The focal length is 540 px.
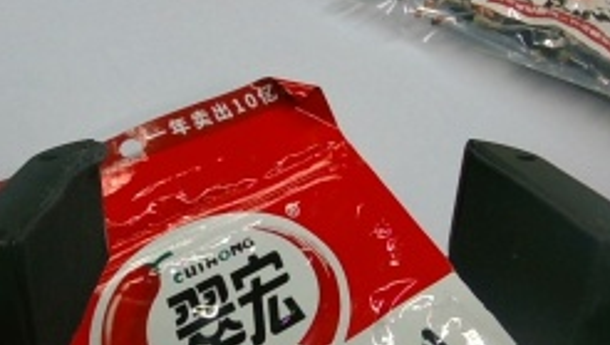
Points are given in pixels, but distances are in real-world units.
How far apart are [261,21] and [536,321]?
22.9cm

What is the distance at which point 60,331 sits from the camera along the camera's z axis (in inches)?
3.20

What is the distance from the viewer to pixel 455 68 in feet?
0.932

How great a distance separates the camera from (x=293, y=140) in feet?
0.686

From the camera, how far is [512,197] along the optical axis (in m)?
0.097

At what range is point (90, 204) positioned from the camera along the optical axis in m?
0.096

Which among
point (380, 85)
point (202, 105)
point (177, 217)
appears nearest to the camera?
point (177, 217)

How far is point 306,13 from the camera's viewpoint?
0.976ft

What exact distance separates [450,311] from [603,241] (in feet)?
0.359

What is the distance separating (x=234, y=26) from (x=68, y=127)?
0.106m

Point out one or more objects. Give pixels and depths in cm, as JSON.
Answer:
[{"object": "red pouch", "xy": [266, 323], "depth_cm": 16.7}]

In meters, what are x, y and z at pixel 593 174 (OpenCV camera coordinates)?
(0.124, 0.002, 0.248)

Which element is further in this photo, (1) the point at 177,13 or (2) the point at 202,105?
(1) the point at 177,13

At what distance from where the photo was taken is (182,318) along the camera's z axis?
0.161 metres

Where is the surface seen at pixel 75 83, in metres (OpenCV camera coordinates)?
(-0.102, -0.040, 0.232)

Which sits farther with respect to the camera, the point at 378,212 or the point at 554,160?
the point at 554,160

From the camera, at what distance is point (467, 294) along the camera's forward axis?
18.8cm

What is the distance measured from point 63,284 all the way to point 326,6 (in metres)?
0.253
